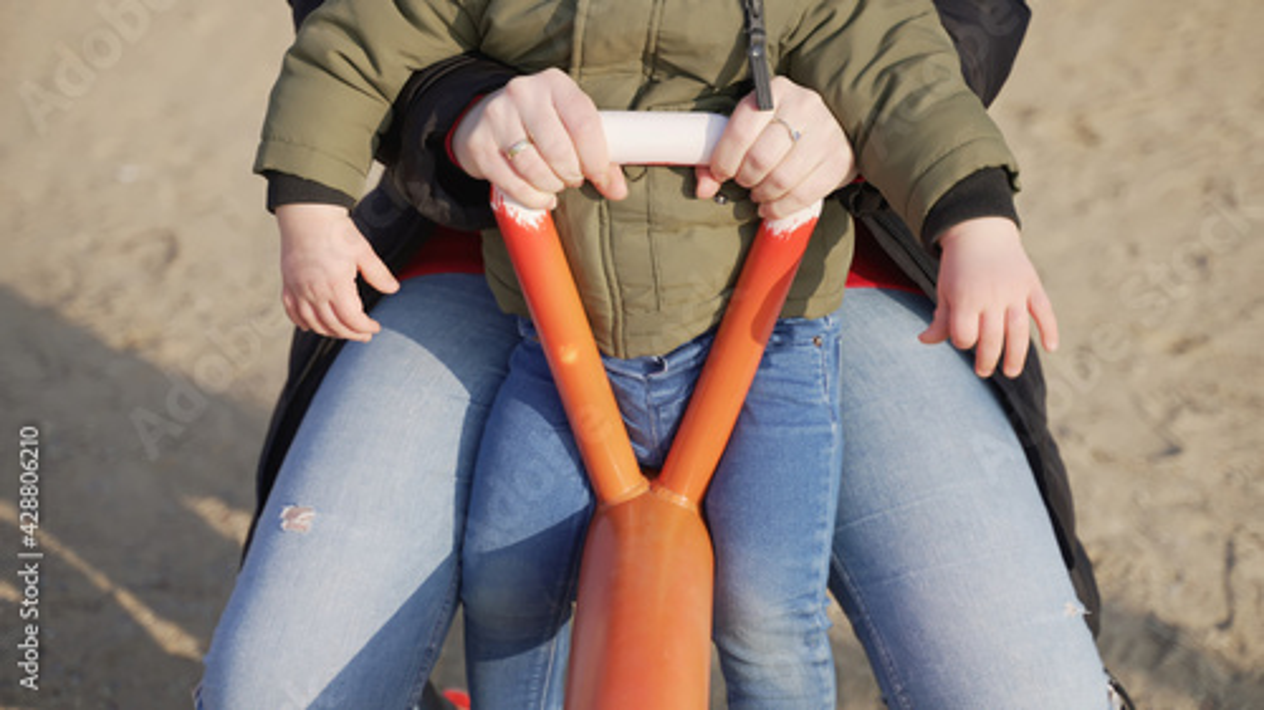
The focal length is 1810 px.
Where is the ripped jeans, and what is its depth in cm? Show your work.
Position in the image: (891, 557)
Edge pixels: (269, 519), (1050, 534)
Span in pixels = √((1050 − 269)² + (534 − 519)²) = 781 px
True span ≈ 51.7 cm
Distance = focal length × true span / span in pixels = 1810 × 51.7 / 781 = 119.8 cm
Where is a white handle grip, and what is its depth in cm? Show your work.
Position in the image: (661, 137)
Edge pixels: (607, 137), (719, 137)
Span in pixels = 719 − 607 = 112 px
True span ≈ 6.7 cm
Distance = focal length × true span / span in pixels = 1810 × 6.7 / 112 = 108.3 cm
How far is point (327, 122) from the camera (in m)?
1.157
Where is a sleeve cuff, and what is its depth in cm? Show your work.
Position in the image: (972, 203)
Edge pixels: (923, 228), (1009, 185)
Span in pixels = √((1009 − 923)² + (228 − 185)²) = 96 px
True span ≈ 5.7 cm
Distance = focal length × true span / span in pixels = 1810 × 5.7 / 96 = 107.5 cm
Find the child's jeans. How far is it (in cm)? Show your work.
Position in the image: (736, 509)
Edge pixels: (463, 574), (838, 468)
Span in pixels = √((838 − 463)² + (574 − 468)²) = 390 px
True span ≈ 25.4 cm
Distance = focal length × true span / span in pixels = 1810 × 25.4 / 390 = 117.9 cm
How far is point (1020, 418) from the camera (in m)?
1.243
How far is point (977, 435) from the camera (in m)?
1.217
